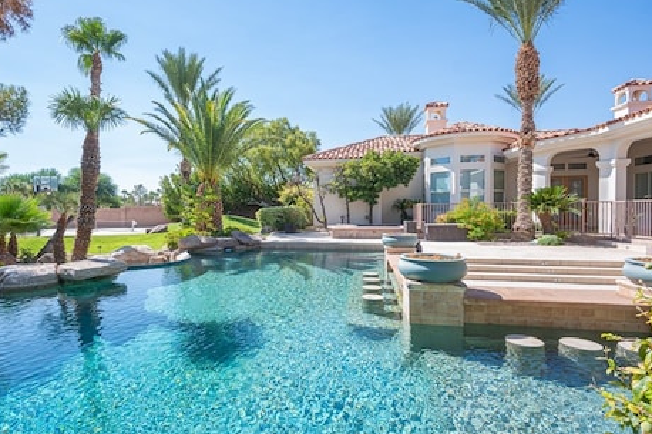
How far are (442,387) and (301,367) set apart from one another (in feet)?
6.87

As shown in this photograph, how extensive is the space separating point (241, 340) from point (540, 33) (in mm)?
17698

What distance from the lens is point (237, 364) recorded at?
6.00 metres

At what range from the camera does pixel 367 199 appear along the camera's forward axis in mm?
24232

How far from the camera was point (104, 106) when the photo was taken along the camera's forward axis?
40.2 feet

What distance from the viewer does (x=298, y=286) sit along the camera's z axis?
451 inches

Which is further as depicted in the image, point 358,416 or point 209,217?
point 209,217

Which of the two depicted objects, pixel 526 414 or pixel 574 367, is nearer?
pixel 526 414

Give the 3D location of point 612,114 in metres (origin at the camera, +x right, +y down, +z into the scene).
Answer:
(13.59, -4.95, 19.59)

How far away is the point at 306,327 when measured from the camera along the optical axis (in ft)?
25.6

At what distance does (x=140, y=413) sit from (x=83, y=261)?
31.2 ft

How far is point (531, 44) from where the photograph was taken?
1688cm

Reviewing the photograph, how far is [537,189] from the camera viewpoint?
1746cm

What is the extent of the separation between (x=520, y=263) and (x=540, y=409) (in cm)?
636

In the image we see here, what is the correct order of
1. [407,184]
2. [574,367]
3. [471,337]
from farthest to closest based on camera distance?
1. [407,184]
2. [471,337]
3. [574,367]

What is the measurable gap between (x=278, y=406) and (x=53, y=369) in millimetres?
3850

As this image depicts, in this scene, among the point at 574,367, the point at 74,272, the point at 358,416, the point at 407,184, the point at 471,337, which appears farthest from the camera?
the point at 407,184

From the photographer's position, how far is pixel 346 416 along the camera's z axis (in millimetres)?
4702

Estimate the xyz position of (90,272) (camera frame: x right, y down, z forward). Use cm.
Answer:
(-777, 182, 1128)

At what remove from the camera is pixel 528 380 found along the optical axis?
227 inches

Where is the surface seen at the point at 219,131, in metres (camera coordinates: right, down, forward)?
(-5.94, -4.69, 19.69)

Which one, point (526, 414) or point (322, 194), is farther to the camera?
point (322, 194)

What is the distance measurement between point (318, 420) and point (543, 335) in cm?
499
